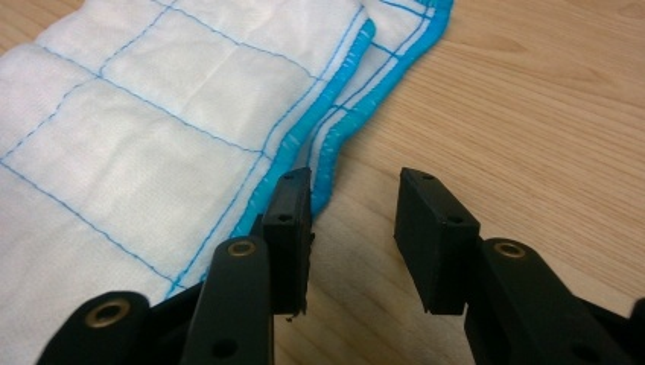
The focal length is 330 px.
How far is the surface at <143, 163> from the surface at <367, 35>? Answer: That's roughly 11.0 centimetres.
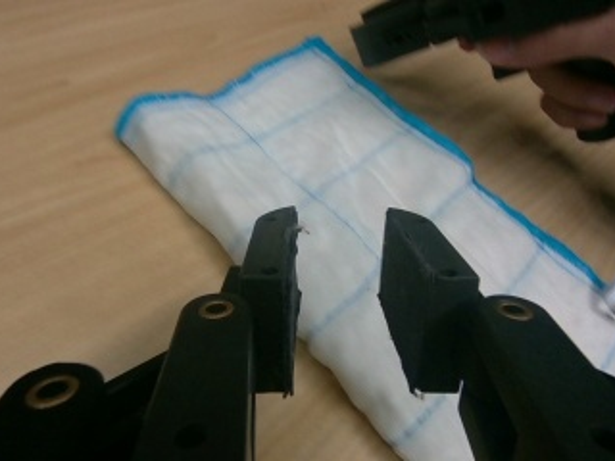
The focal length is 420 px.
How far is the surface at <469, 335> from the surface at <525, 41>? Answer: That's roughly 17.0 centimetres.
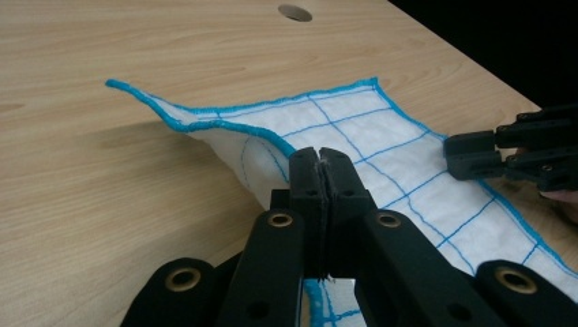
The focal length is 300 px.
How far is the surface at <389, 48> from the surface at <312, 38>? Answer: That's roughly 11.9 centimetres.
